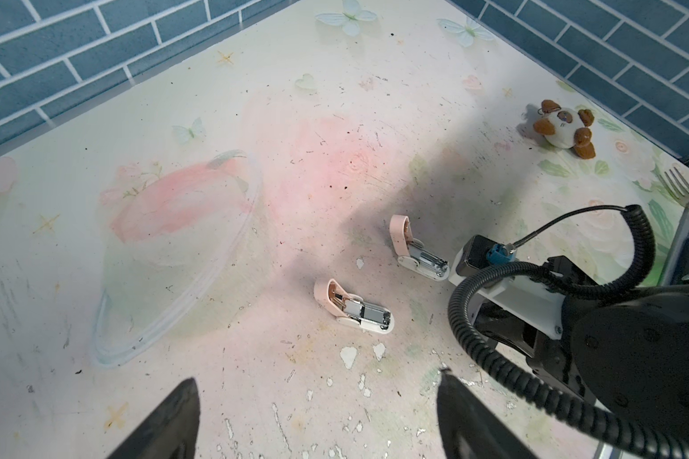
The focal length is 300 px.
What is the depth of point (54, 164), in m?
0.378
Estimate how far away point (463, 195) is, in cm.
43.1
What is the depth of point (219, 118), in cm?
43.6
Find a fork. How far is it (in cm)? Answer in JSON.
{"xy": [673, 178], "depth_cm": 49.7}
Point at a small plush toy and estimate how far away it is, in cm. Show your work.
Location: (566, 131)
Opposite edges: (561, 148), (575, 111)
Apparent size = sqrt((575 - 561)^2 + (148 - 111)^2) = 40 px
Real size: about 6.0 cm
Distance from the camera = focal length * real size / apparent size = 300 * 6.0 / 40 = 45.0 cm
